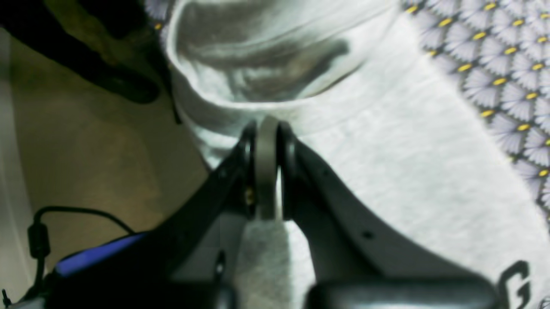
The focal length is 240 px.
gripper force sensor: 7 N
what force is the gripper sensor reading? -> 7 N
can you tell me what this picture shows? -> a dark gripper is reaching over a crumpled pale grey cloth that lies on a surface with a flower-like print, with a brownish floor and a black cable off to the left.
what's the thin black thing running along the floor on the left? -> it looks like a cable with a small black bulge on it.
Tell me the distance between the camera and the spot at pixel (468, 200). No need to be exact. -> 17 cm
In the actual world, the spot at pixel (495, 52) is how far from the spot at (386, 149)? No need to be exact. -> 11 cm
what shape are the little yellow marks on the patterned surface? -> small round dots
